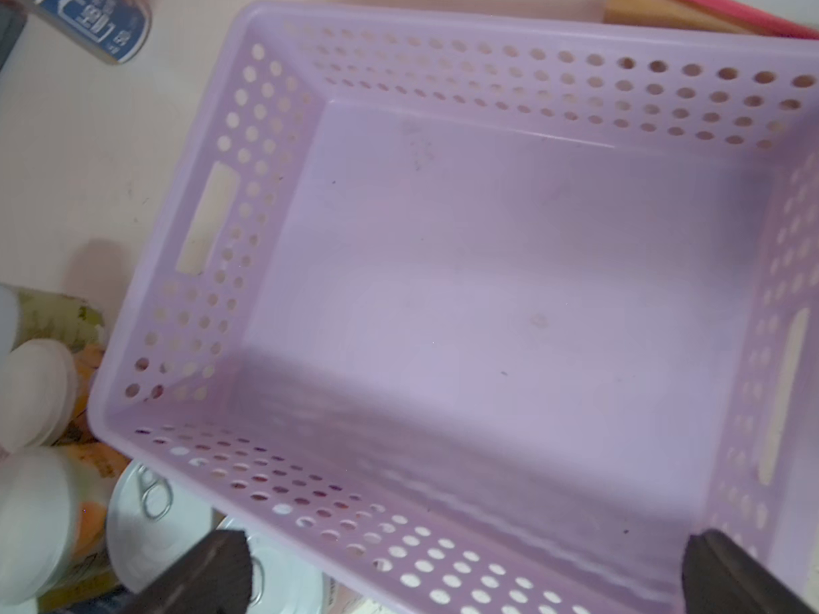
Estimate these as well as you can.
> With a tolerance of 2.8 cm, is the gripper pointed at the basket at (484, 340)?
no
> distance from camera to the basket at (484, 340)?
Around 28.4 cm.
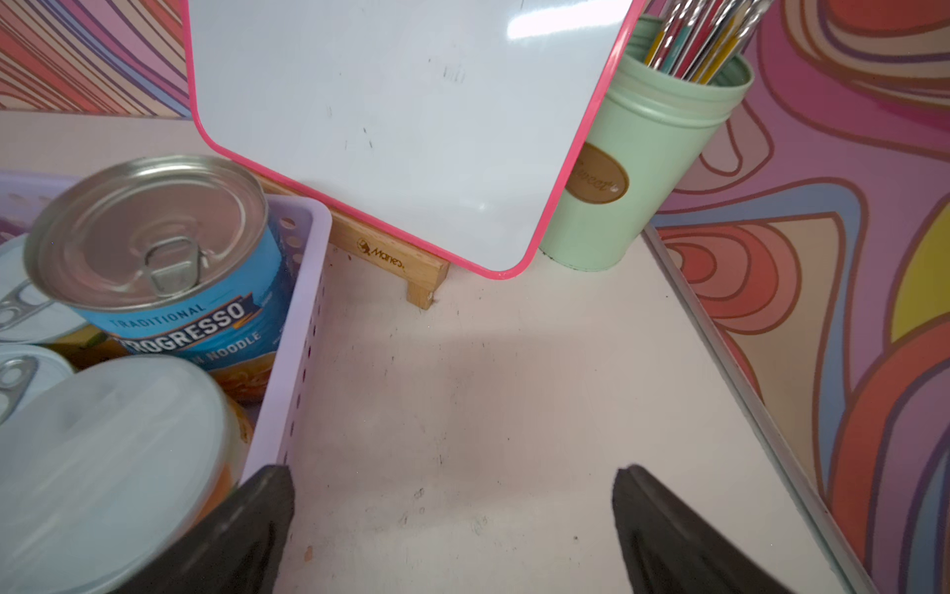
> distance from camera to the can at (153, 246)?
Around 13.8 cm.
